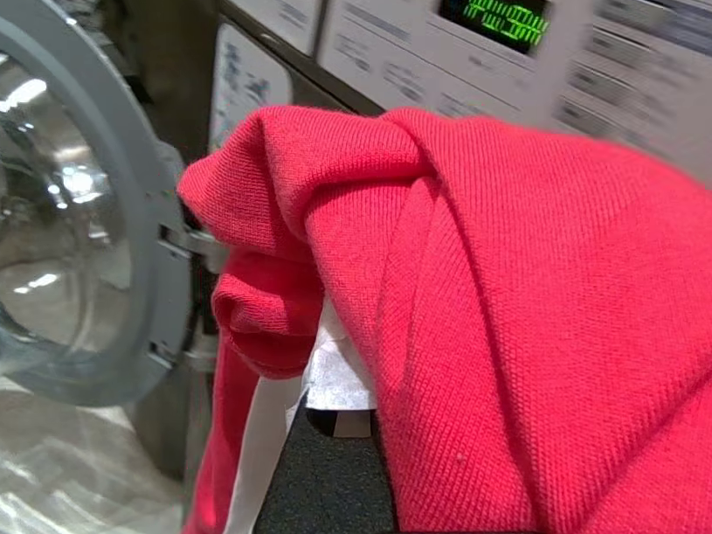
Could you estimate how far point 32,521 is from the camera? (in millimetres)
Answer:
1010 mm
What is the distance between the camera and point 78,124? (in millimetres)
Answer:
554 mm
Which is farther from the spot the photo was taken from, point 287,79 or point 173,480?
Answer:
point 173,480
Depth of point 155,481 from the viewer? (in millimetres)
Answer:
1124 mm
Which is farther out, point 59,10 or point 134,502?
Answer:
point 134,502
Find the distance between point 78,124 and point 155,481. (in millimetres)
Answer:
816 mm
